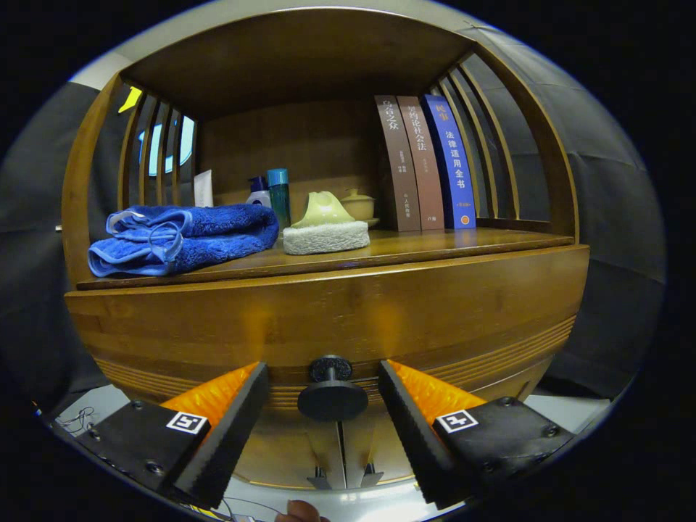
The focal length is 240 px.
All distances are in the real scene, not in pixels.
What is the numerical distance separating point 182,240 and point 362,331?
13.1 centimetres

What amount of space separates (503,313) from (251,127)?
22.74 inches

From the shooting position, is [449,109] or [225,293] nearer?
[225,293]

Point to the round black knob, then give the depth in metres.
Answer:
(333, 397), 0.099 metres

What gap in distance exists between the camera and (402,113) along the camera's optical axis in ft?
0.966

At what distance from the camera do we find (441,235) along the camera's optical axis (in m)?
0.243

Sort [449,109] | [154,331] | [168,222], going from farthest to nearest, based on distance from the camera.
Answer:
[449,109] → [168,222] → [154,331]

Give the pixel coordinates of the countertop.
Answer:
(437, 243)

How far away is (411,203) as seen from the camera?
1.074ft

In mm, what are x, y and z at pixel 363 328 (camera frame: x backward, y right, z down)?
(-130, 9, 44)

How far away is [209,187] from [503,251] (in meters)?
0.463

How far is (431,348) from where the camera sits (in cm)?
13.6

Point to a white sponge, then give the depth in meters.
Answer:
(325,237), 0.174 meters

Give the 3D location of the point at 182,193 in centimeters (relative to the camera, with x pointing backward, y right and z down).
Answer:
(-36.3, -31.7, -15.8)

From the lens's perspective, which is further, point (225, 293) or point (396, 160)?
point (396, 160)

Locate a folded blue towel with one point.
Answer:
(183, 237)

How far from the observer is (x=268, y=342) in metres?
0.125

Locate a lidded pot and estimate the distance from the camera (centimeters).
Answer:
[357, 204], 38.0 centimeters

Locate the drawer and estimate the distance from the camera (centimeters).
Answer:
(328, 327), 12.8 centimeters

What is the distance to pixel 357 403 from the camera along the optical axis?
0.101 meters

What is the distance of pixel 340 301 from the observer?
126 millimetres

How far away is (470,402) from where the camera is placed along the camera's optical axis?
0.078m

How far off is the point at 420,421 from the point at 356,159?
1.647 ft
